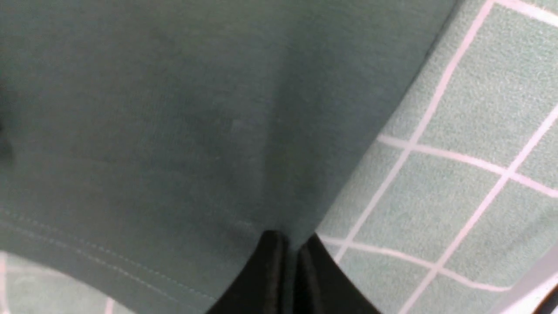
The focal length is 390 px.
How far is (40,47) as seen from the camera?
9.9cm

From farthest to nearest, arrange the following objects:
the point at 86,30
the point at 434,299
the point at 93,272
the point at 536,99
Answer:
the point at 434,299
the point at 93,272
the point at 536,99
the point at 86,30

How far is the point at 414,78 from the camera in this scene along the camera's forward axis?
108 millimetres

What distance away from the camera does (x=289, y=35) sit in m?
0.099

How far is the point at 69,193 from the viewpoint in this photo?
0.121 meters

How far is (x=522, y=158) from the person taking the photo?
128 mm

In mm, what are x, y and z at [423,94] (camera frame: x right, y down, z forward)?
(41, -19, 112)

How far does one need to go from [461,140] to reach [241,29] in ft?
0.247

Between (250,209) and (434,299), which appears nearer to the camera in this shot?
(250,209)

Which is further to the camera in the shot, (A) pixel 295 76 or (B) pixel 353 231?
(B) pixel 353 231

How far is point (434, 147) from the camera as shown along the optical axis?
0.124 m

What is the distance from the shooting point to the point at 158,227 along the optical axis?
128 mm

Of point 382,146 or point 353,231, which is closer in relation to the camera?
point 382,146

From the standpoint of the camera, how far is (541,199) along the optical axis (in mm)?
137

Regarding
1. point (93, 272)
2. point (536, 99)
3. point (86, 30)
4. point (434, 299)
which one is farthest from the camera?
point (434, 299)

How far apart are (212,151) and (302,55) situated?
0.124ft

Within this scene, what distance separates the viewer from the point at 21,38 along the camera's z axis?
0.322 feet

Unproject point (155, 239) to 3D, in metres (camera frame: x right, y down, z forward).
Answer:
(-0.041, 0.026, 0.130)

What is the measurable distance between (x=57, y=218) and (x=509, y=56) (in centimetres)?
14.3

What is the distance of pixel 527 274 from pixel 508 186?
0.047 meters

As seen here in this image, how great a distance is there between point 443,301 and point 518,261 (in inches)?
1.27

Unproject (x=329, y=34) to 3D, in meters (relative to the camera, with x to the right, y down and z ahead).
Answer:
(0.012, -0.032, 0.099)
